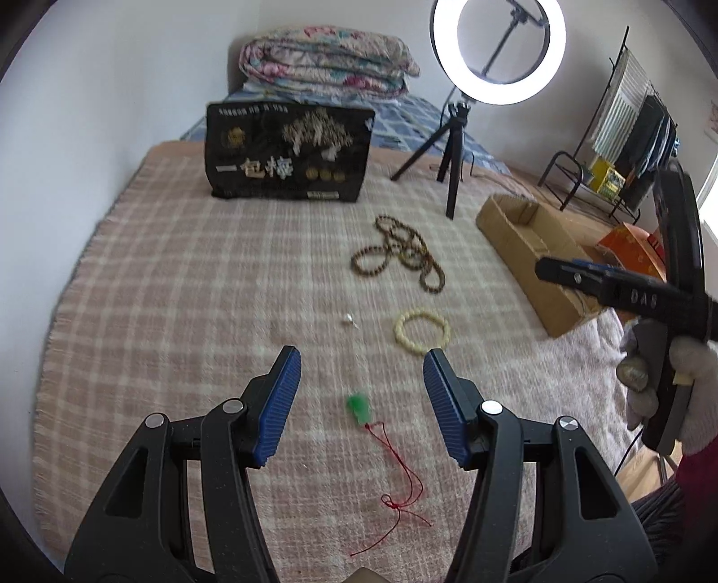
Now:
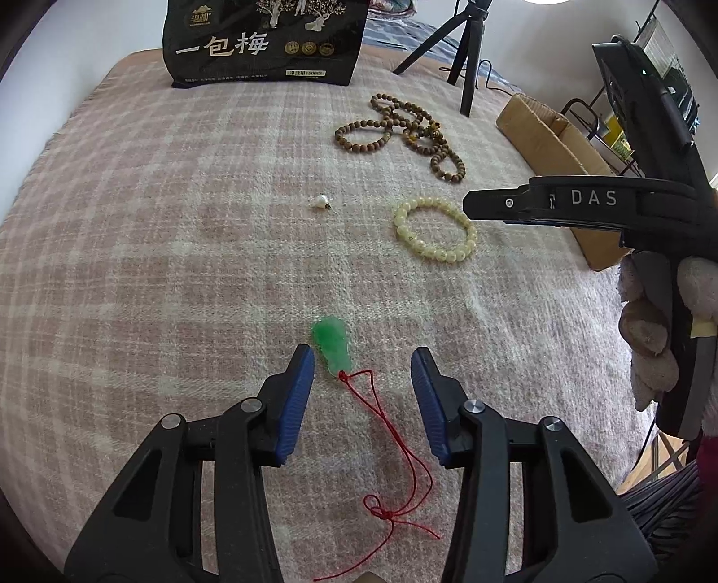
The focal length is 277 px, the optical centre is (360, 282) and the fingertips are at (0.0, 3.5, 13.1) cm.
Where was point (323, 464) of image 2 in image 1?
[357, 476]
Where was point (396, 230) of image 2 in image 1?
[395, 336]
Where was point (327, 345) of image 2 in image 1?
[357, 408]
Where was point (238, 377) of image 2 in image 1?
[305, 429]
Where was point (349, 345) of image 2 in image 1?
[369, 408]
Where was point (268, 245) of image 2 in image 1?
[316, 349]
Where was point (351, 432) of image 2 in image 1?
[372, 457]
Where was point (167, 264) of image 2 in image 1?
[251, 362]
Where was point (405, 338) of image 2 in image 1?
[402, 403]
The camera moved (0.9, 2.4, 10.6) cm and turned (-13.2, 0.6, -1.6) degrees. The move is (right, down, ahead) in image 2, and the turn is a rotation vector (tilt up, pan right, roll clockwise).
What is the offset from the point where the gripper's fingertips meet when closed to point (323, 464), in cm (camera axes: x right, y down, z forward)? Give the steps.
In image 1: (357, 476)
Lens distortion: too large to triangulate
Depth by eye ≈ 11.1 cm
Right of the camera ≈ -1.7 cm
Down from the camera ≈ 8.7 cm
Offset = (right, down, depth) − fingertips = (-1.7, 8.7, 11.1) − (0.0, 3.5, 13.1) = (-1.7, 5.2, -2.0) cm
Would closing now pinch that exact spot? no
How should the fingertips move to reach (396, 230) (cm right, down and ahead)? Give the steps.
In image 1: (395, 336)
Lens distortion: small
Without the rotation = (395, 336) rotated by (13.2, -0.6, 1.6) degrees = (391, 272)
Shift in y = 272 − 230 = 42 px
Pixels from centre = 272 − 282 = -10 px
Depth = (focal length × move down − pixels from centre × move ahead) / shift = (277 × 2.4 − (-10) × 10.6) / 42 = (664.8 − (-106)) / 42 = 770.8 / 42 = 18.4 cm
Right of the camera = (x − centre x) × depth / focal length = (396 − 360) × 18.4 / 277 = 2.4 cm
Down from the camera = (y − centre y) × depth / focal length = (230 − 282) × 18.4 / 277 = -3.5 cm
Offset = (right, down, depth) − fingertips = (2.4, -3.5, 18.4) − (0.0, 3.5, 13.1) = (2.4, -7.0, 5.3) cm
Would closing now pinch that exact spot? no
